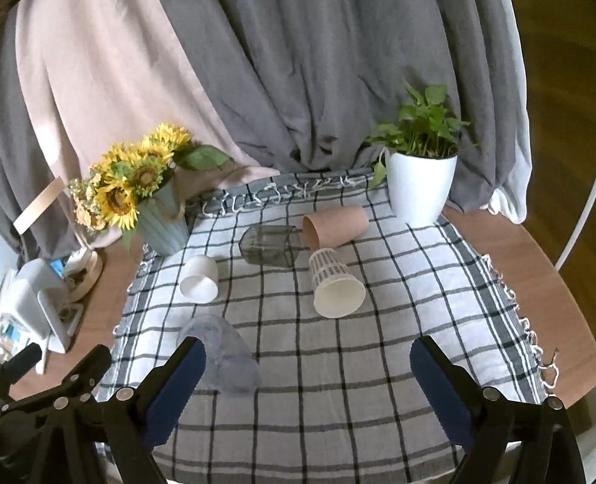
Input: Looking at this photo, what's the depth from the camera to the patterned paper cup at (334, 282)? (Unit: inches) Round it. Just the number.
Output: 13
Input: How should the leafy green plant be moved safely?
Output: Hold its pot and keep it upright
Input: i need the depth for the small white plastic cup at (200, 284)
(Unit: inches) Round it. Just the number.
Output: 16
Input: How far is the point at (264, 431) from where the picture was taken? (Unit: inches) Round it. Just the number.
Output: 10
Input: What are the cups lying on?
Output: A checked cloth on a table
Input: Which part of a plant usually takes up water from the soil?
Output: The roots
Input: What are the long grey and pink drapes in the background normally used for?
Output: Covering a window
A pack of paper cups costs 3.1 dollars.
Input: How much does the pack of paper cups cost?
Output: 3.1 dollars
